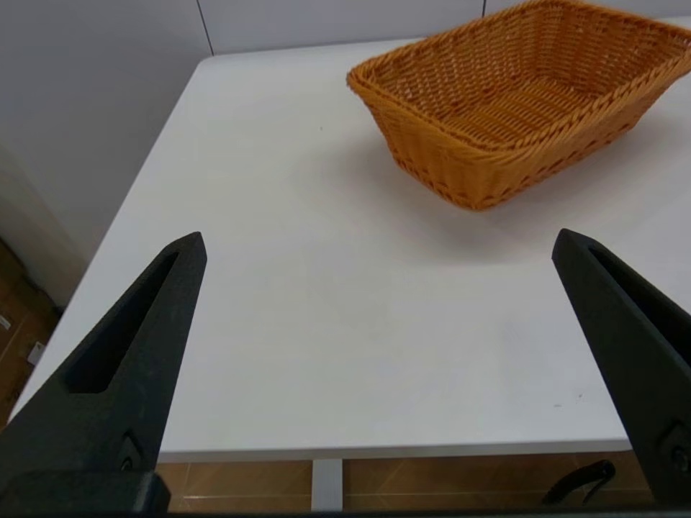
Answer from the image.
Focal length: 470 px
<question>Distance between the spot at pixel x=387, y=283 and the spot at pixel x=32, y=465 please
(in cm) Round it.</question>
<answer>31</answer>
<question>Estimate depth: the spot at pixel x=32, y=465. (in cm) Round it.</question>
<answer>6</answer>
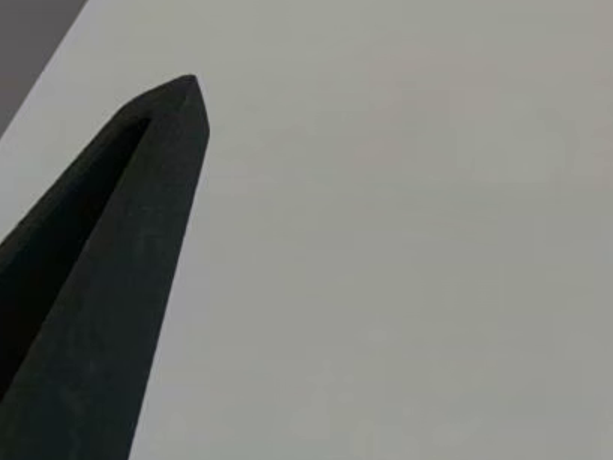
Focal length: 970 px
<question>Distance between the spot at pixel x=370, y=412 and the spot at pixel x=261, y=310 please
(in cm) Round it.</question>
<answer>6</answer>
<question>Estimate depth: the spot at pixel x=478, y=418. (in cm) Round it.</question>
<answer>32</answer>
